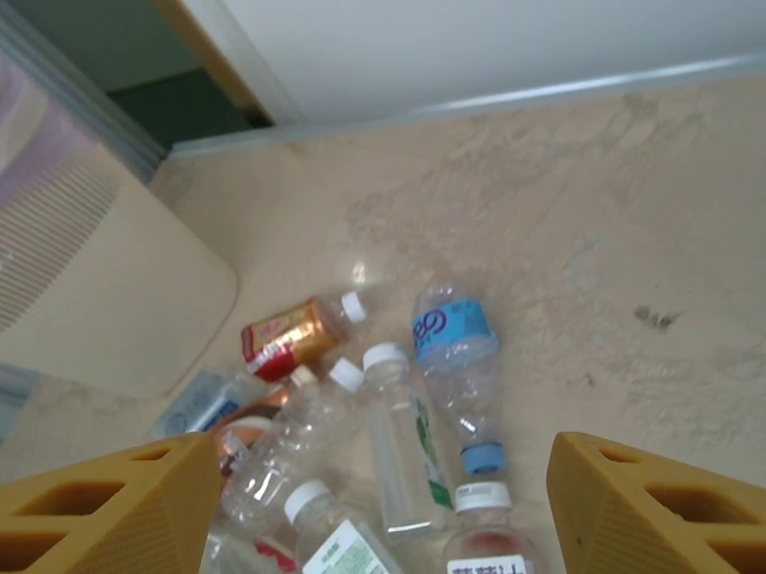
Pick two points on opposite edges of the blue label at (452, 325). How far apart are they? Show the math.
Actual span ≈ 6.5 cm
Edge pixels: (413, 337), (484, 317)
Span in the image = √((484 - 413)² + (337 - 317)²) = 74 px
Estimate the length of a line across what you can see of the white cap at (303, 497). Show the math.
Actual span ≈ 3.8 cm
Edge pixels: (285, 513), (322, 483)
Span in the image = √((322 - 285)² + (513 - 483)²) = 48 px
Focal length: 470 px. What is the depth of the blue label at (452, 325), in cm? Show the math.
Distance = focal length · actual span / span in the image = 470 · 6.5 / 74 = 41.3 cm
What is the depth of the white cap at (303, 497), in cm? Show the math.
Distance = focal length · actual span / span in the image = 470 · 3.8 / 48 = 37.2 cm
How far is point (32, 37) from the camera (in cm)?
70.9
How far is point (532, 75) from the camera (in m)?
0.633
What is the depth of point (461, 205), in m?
0.526
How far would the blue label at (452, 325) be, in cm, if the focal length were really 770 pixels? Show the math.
Distance = focal length · actual span / span in the image = 770 · 6.5 / 74 = 67.6 cm
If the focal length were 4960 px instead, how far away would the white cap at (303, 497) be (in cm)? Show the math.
Distance = focal length · actual span / span in the image = 4960 · 3.8 / 48 = 392.7 cm
